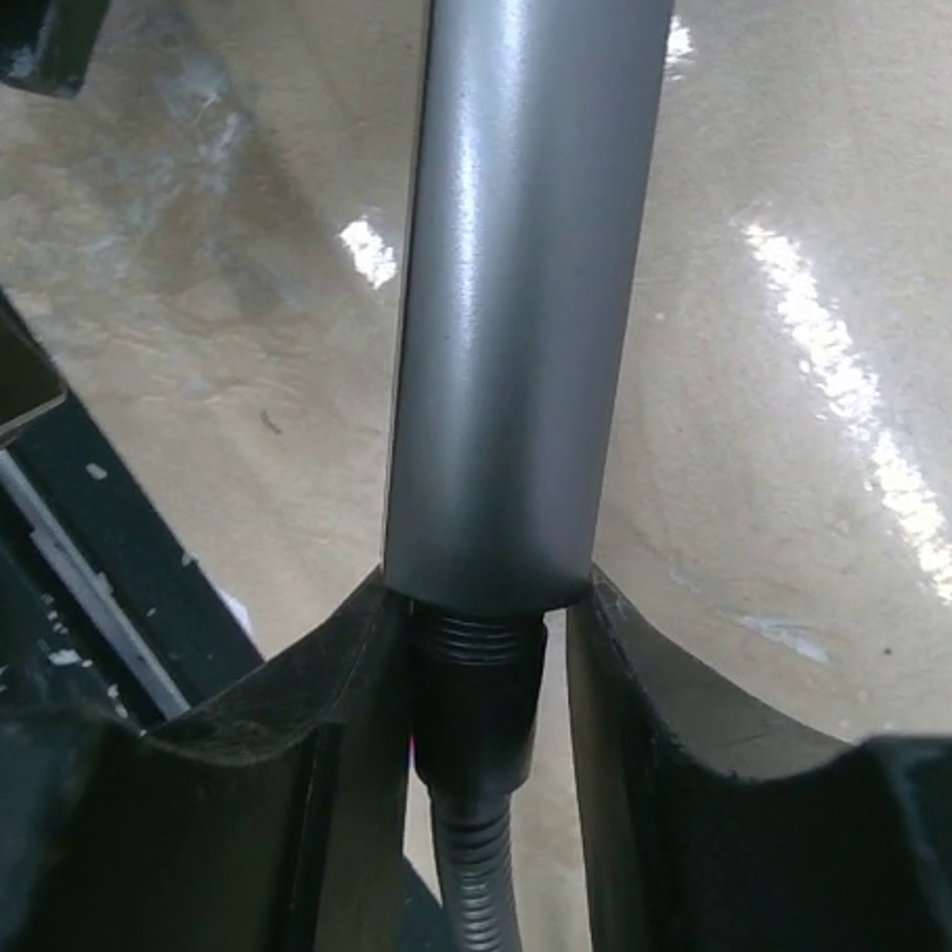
Measured at the fingertips, my distance to the hose at (472, 848) is 45 mm.
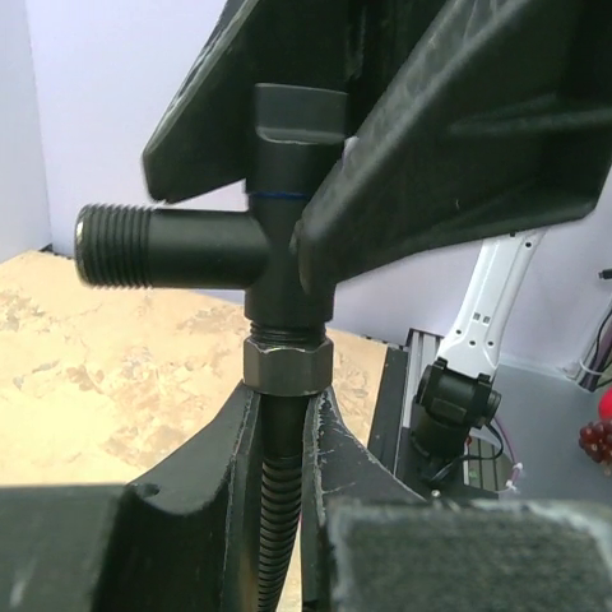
Measured at the fingertips, my distance to the threaded outlet at (111, 232) is 67 mm.
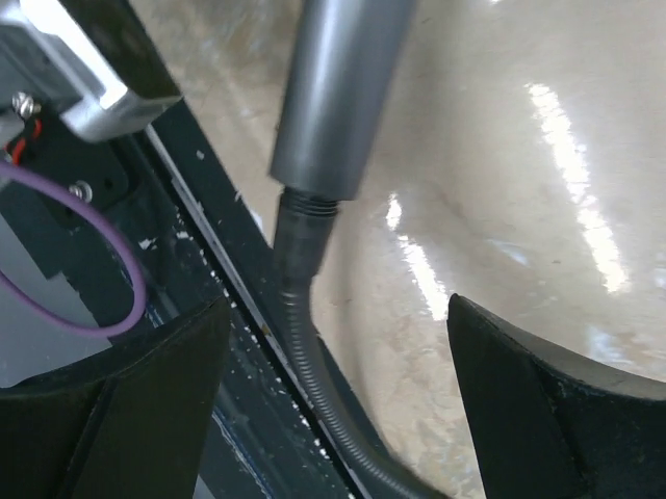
Measured at the fingertips, my distance to the hose at (306, 217) is 36 mm.
